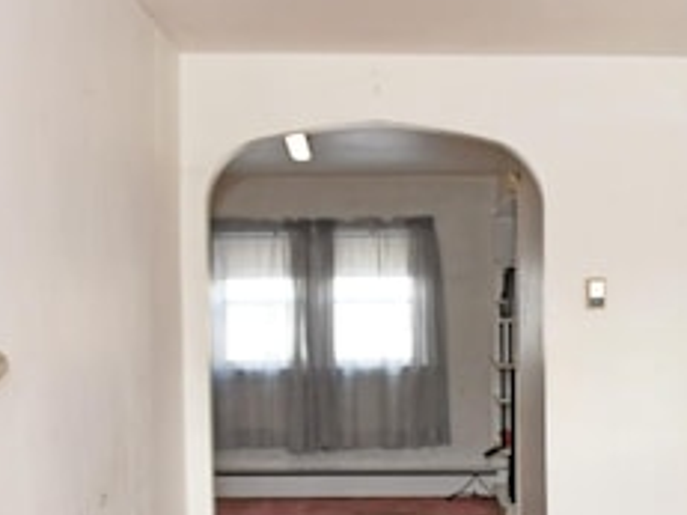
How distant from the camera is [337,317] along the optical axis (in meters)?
10.2

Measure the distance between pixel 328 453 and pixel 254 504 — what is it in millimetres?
696

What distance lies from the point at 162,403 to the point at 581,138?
6.31 ft

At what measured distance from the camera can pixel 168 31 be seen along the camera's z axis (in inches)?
197

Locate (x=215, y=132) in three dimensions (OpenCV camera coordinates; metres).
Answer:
(-0.49, -0.48, 5.40)

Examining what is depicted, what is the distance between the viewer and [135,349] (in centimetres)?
445

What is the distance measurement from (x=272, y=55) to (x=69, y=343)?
6.91ft

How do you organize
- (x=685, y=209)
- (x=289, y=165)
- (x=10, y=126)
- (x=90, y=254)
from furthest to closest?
(x=289, y=165), (x=685, y=209), (x=90, y=254), (x=10, y=126)

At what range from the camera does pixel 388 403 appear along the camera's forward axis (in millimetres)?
10099

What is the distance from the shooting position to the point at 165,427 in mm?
4975

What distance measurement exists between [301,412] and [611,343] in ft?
17.0

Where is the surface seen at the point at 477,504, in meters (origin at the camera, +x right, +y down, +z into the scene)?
(0.96, 1.79, 9.45)

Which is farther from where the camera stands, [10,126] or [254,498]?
[254,498]

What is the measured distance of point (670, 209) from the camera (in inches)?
207

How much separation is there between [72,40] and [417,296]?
6518 mm

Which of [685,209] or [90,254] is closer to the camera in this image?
[90,254]

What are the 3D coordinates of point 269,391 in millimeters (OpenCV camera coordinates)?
(-553, 1026, 10238)

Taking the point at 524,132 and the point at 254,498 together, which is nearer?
the point at 524,132

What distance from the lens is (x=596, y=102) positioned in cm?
528

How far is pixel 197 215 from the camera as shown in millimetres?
5417

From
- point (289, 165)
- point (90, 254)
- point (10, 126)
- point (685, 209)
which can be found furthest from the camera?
point (289, 165)

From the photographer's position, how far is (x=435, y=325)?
396 inches

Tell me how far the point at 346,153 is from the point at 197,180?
128 inches
